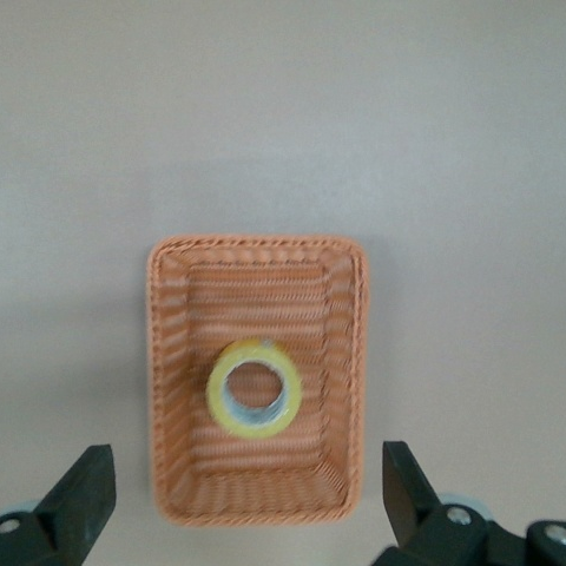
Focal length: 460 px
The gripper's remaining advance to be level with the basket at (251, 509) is 34.6 cm.
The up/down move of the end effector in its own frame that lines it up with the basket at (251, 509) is 24.8 cm down.
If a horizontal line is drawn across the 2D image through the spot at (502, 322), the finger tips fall below it.
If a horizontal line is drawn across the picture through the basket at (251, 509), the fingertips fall above it.
